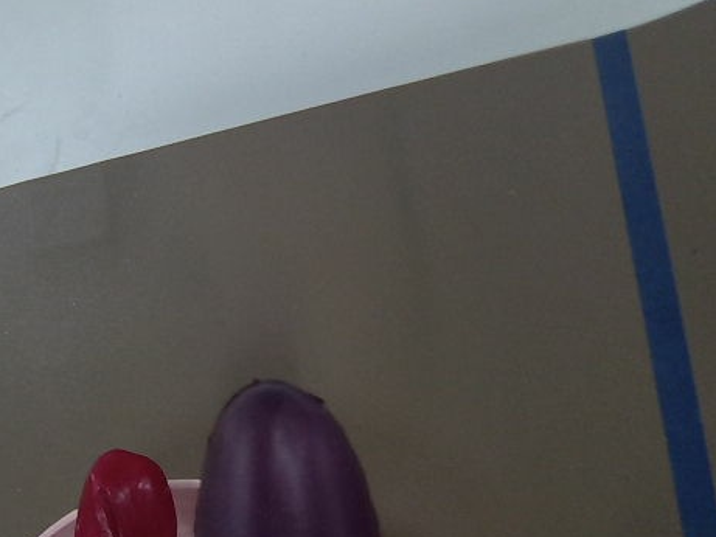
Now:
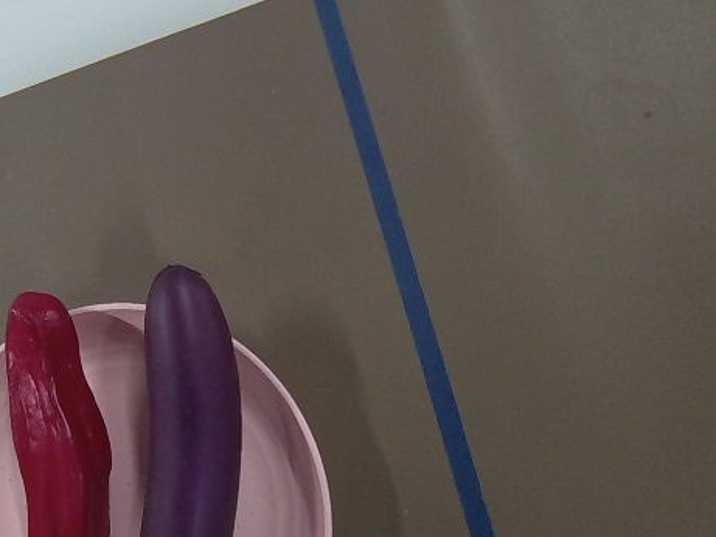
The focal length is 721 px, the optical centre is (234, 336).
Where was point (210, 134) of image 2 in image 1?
[407, 243]
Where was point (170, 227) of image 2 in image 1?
[331, 368]
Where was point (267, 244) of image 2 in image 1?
[474, 422]
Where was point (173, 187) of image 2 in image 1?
[343, 311]
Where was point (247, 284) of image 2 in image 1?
[435, 476]
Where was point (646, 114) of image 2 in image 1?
out of view
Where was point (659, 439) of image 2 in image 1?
out of view
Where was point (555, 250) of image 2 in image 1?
out of view
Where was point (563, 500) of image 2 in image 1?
out of view
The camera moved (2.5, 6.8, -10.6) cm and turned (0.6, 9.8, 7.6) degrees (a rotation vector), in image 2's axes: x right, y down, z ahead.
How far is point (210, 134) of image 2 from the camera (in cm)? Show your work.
Match in image 1: (407, 243)
Lens distortion: small
With the camera's turn undone = (407, 243) rotated by (-0.6, -9.8, -7.6) degrees = (268, 239)
Disparity in y = 239 − 134 = 105 px
Pixels from centre = 239 − 336 = -97 px
Depth = (focal length × move down − pixels from centre × move ahead) ÷ disparity = (721 × 6.8 − (-97) × (-10.6)) ÷ 105 = (4902.8 − 1028.2) ÷ 105 = 3874.6 ÷ 105 = 36.9 cm
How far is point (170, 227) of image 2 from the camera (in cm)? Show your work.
Match in image 1: (331, 368)
Lens distortion: small
With the camera's turn undone = (331, 368) rotated by (-0.6, -9.8, -7.6) degrees = (211, 370)
Disparity in y = 370 − 227 = 143 px
Pixels from centre = 370 − 336 = 34 px
Depth = (focal length × move down − pixels from centre × move ahead) ÷ disparity = (721 × 6.8 − 34 × (-10.6)) ÷ 143 = (4902.8 − (-360.4)) ÷ 143 = 5263.2 ÷ 143 = 36.8 cm
